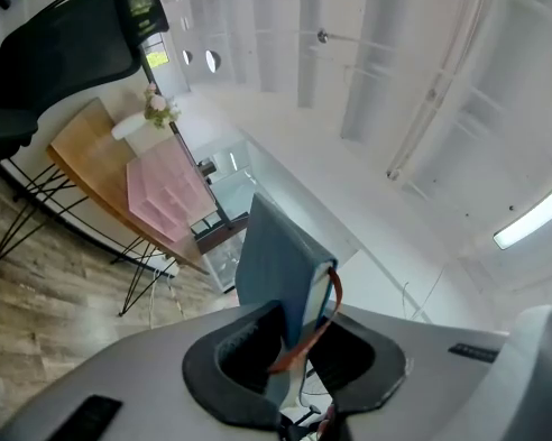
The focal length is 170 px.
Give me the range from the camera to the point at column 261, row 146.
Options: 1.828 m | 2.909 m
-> 2.909 m
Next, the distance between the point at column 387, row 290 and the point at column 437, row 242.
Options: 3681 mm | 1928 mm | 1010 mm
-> 1010 mm
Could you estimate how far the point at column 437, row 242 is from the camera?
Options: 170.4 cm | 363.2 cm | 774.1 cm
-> 170.4 cm
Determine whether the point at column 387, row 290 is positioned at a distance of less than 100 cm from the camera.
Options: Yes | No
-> No
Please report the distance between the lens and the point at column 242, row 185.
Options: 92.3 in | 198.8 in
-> 198.8 in
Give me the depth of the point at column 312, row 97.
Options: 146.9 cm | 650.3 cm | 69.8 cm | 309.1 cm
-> 309.1 cm
